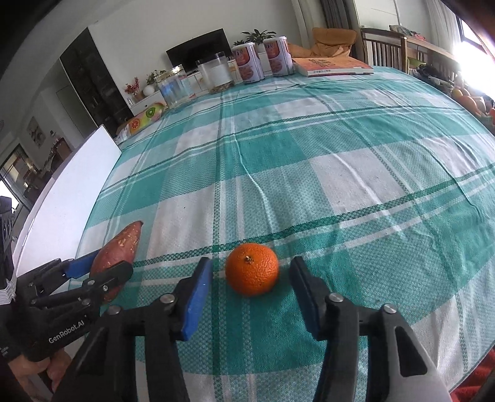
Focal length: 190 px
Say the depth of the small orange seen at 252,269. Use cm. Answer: 10.7cm
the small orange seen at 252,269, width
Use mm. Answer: 33mm
